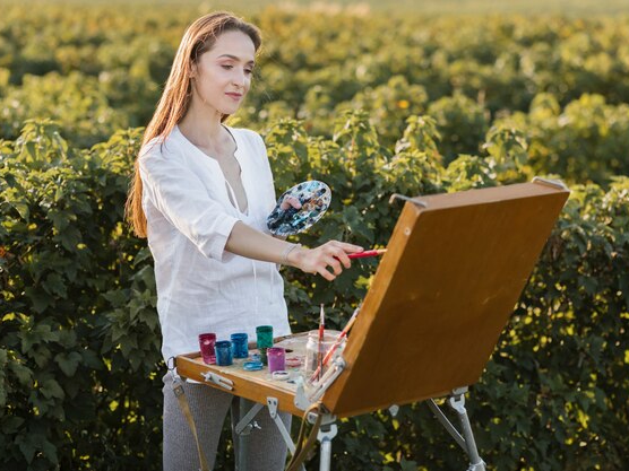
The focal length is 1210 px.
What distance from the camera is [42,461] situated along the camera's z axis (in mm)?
4314

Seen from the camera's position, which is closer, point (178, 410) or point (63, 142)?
point (178, 410)

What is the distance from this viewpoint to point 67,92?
9401 millimetres

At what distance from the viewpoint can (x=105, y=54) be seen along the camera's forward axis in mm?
14743

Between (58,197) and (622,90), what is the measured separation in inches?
444

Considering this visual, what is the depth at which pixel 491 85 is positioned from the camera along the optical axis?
13.5 m

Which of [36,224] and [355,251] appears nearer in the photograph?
[355,251]

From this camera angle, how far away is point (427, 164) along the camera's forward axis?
5211 mm

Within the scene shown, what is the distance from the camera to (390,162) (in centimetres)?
511

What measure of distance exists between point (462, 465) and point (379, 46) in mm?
13177

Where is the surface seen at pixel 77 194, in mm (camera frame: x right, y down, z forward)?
(-875, -150, 4493)

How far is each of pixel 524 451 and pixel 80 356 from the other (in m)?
1.81

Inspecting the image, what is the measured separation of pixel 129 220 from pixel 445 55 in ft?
39.3

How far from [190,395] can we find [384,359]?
733 mm

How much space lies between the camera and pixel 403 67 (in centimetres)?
1342

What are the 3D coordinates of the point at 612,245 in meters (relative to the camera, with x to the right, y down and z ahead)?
(1.22, 0.04, 4.95)

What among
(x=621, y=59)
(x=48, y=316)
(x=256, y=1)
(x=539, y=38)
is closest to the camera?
(x=48, y=316)

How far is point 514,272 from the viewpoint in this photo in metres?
3.12

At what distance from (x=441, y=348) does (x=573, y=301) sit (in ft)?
6.46

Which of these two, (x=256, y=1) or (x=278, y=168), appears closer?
(x=278, y=168)

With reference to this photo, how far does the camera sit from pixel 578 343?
4939mm

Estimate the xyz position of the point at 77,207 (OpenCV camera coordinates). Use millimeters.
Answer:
(-872, -104, 4477)

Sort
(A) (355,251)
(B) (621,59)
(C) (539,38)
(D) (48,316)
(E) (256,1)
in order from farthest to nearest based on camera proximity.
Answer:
(E) (256,1) → (C) (539,38) → (B) (621,59) → (D) (48,316) → (A) (355,251)
